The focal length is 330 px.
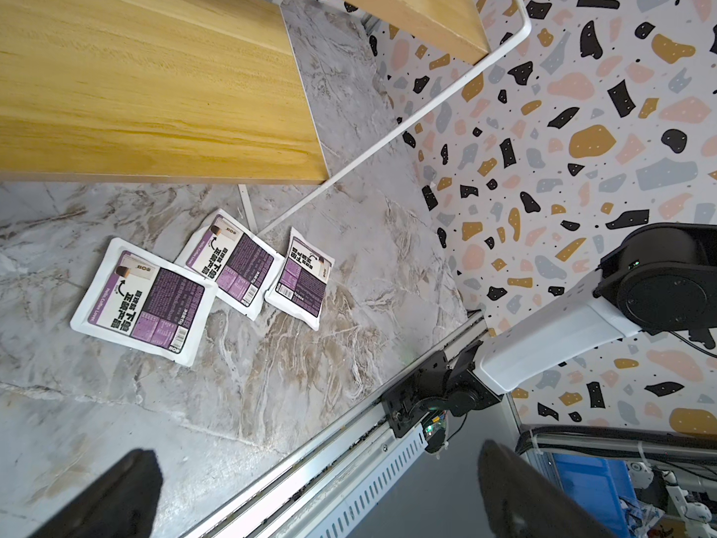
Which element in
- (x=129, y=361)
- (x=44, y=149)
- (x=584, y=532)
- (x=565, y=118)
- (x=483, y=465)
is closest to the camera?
(x=584, y=532)

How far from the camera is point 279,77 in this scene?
0.336 meters

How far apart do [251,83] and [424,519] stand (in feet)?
2.049

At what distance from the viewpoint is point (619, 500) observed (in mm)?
830

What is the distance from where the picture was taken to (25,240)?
28.2 centimetres

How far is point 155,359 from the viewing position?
0.335 m

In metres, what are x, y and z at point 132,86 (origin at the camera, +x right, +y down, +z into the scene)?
(-0.167, -0.126, 0.229)

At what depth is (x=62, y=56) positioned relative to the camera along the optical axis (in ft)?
0.661

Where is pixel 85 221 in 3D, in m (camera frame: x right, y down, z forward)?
(-0.288, -0.047, 0.320)

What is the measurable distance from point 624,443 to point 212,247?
820 millimetres

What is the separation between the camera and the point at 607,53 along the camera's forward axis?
2.077 ft

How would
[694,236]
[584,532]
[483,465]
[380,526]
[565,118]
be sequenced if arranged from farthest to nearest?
1. [565,118]
2. [380,526]
3. [694,236]
4. [483,465]
5. [584,532]

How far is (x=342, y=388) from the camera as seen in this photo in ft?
1.638

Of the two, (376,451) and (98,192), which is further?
(376,451)

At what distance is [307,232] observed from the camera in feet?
1.743

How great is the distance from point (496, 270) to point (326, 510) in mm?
594

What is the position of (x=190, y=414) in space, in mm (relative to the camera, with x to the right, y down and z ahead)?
(-186, 150, 346)

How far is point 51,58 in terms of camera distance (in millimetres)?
197

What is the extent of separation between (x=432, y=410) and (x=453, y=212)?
17.62 inches

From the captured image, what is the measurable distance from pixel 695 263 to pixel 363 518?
0.456 meters

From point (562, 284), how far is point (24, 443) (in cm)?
85.9

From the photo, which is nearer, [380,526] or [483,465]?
[483,465]

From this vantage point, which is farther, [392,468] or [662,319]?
[392,468]
